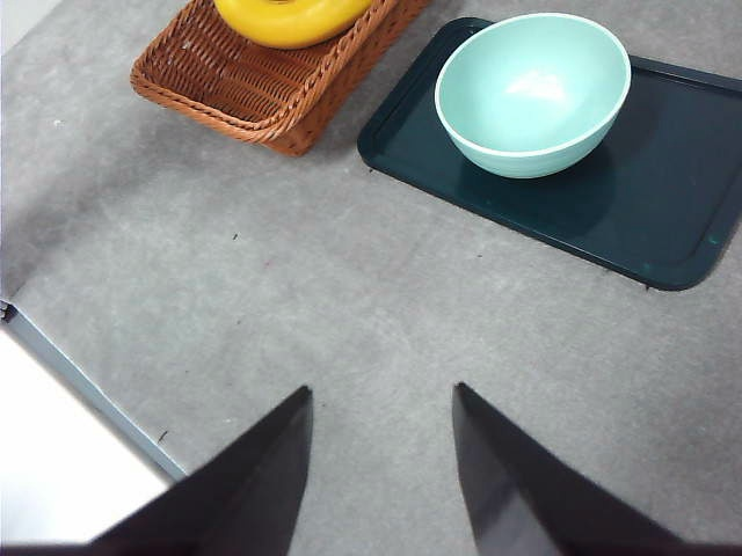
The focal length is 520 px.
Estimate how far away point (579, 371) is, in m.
0.31
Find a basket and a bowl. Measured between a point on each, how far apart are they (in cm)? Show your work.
Basket: at (271, 97), depth ≈ 47.0 cm
Bowl: at (531, 92), depth ≈ 38.6 cm
Difference across the image ≈ 21.0 cm
Depth difference = 47.0 − 38.6 = 8.4 cm
Total distance = √(difference across the image² + depth difference²) = √(21.0² + 8.4²) = 22.6 cm
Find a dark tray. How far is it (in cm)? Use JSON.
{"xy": [647, 209], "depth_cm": 33.4}
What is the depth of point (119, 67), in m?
0.57
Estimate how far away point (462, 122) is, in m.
0.36
